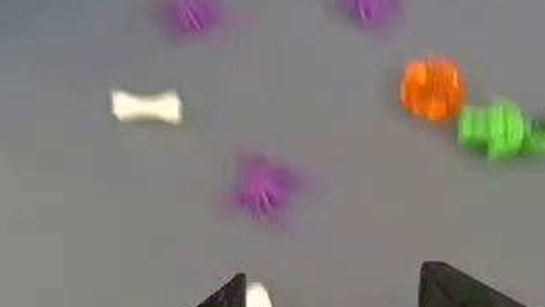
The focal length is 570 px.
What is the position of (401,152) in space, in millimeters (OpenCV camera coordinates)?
(48, 0, 214)

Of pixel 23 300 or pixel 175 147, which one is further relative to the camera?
pixel 175 147

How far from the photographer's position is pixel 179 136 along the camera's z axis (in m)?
0.21

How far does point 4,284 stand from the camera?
0.18 m

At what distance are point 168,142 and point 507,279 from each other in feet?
0.42

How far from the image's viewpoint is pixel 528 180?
0.21m

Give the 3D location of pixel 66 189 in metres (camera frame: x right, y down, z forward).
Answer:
(-0.073, 0.013, 0.202)

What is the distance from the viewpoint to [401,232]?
7.87 inches

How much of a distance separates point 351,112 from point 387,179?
30mm

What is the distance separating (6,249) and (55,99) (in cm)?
6.1

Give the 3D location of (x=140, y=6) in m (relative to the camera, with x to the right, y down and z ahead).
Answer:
(-0.055, -0.061, 0.242)

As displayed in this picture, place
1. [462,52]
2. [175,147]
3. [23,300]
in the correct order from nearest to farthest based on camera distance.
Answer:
[23,300] → [175,147] → [462,52]

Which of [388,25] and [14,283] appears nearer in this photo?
[14,283]

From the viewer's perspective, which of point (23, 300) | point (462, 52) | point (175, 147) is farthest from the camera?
point (462, 52)

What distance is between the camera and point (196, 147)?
0.21m

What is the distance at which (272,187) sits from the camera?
0.665ft

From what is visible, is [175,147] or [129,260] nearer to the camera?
[129,260]

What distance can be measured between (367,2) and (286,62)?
4.6 centimetres

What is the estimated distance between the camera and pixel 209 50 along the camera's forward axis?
9.15 inches

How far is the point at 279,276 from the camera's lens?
190 millimetres

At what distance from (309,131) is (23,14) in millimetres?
128

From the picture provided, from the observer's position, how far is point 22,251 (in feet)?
0.62

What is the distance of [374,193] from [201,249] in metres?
0.07
